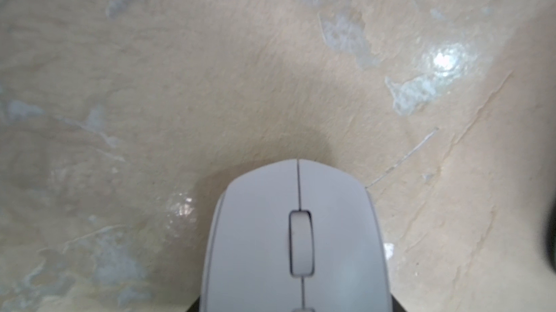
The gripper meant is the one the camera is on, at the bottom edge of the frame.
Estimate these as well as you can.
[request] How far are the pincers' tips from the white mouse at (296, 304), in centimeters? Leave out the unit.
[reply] 4
